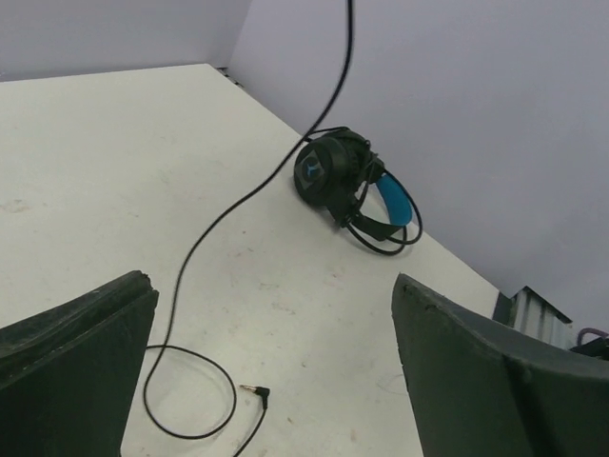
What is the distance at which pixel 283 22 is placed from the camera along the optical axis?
0.800 meters

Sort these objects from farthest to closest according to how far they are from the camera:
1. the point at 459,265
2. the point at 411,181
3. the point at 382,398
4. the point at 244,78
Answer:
the point at 244,78 > the point at 411,181 > the point at 459,265 > the point at 382,398

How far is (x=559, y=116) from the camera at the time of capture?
63.3 cm

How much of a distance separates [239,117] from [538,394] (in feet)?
2.372

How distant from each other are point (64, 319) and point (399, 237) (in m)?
0.628

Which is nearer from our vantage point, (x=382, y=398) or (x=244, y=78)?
(x=382, y=398)

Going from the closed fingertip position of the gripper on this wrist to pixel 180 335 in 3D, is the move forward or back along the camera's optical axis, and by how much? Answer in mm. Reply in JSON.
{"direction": "forward", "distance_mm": 233}

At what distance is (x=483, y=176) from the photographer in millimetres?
716

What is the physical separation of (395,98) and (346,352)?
479mm

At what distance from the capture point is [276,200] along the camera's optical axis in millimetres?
605

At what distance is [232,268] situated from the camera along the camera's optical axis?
47.1 centimetres

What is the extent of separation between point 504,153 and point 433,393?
0.672m

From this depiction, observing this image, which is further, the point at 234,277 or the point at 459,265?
the point at 459,265

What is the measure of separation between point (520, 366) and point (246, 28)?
90.0 cm

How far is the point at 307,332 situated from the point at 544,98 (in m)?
0.505

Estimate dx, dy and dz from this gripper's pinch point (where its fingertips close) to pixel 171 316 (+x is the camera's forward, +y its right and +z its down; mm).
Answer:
(243, -116, 67)

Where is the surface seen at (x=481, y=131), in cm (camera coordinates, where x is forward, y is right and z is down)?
(69.4, 29.1, -15.9)

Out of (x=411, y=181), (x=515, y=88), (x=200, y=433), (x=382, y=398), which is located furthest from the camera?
(x=411, y=181)

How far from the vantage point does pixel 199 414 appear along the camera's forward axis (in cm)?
33.9

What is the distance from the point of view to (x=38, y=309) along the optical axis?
0.336 meters

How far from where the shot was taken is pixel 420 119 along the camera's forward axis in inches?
28.94

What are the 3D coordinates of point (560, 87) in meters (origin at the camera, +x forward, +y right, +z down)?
(0.620, 0.375, -0.207)

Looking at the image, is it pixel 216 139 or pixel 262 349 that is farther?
pixel 216 139

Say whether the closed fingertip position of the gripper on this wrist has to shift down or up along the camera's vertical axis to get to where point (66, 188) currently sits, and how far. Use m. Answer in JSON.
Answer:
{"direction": "up", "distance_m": 0.062}

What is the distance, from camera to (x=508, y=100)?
0.658 metres

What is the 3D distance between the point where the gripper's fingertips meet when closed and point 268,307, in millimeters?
316

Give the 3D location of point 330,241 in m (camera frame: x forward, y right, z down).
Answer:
(0.594, 0.037, 0.019)
